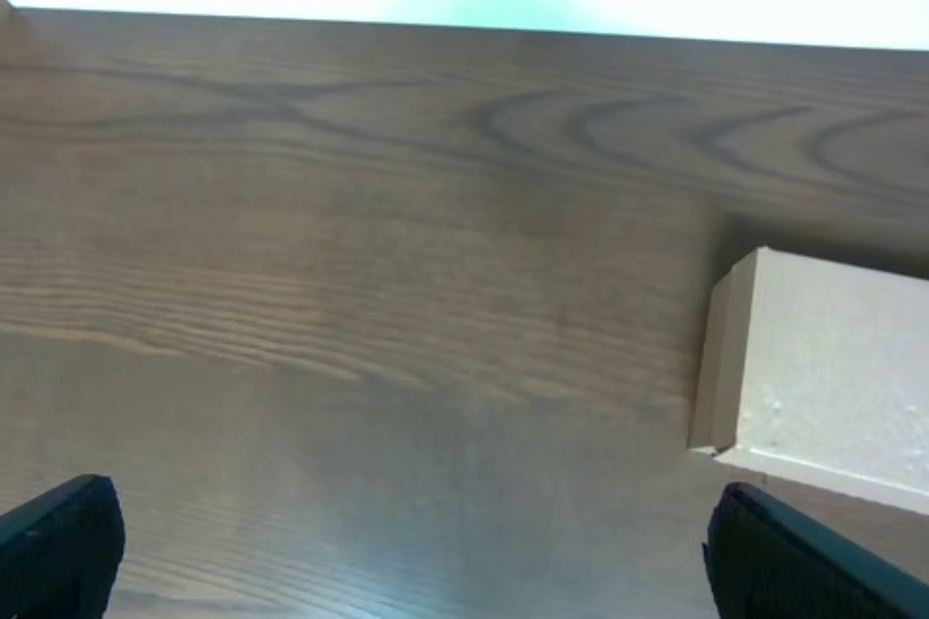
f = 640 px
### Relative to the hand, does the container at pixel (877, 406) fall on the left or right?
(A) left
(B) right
(B)

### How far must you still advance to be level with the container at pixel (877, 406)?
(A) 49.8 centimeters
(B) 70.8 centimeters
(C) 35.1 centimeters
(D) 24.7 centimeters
(D)

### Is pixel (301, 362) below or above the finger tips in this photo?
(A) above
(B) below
(A)

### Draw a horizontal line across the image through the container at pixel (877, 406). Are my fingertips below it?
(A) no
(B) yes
(B)

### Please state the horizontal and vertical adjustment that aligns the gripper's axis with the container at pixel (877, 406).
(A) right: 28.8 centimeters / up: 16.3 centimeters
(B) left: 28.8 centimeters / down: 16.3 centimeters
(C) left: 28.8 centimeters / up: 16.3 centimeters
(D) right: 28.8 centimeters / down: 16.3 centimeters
(D)

